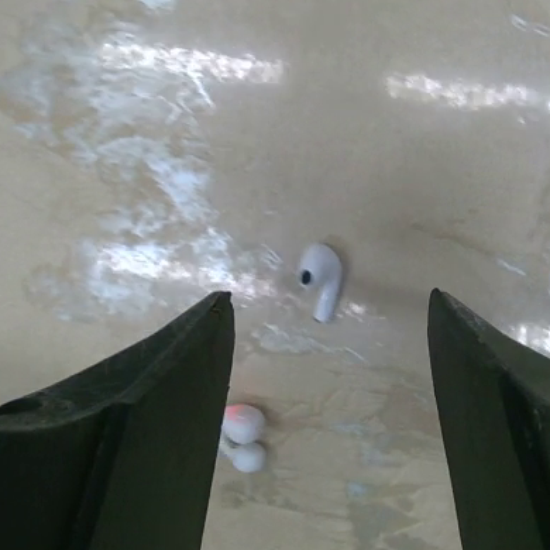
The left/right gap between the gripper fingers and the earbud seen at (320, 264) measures four millimetres left.
